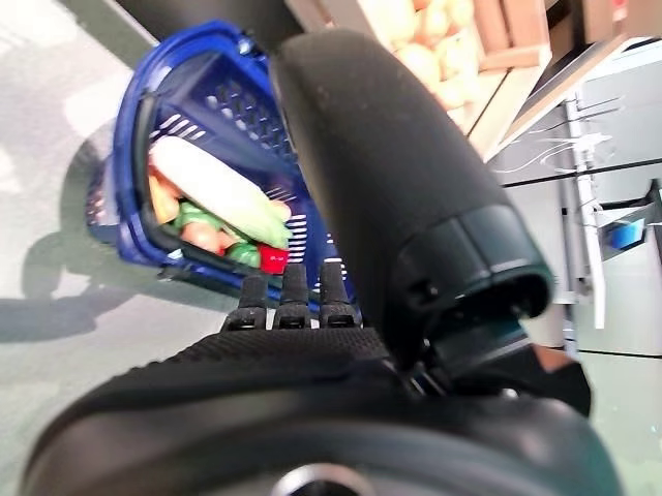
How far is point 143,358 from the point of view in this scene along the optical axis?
0.583m

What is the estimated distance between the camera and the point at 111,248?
1.811 feet

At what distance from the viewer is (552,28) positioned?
2.021 ft

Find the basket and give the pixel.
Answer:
[155,78]

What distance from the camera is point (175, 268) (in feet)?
0.992
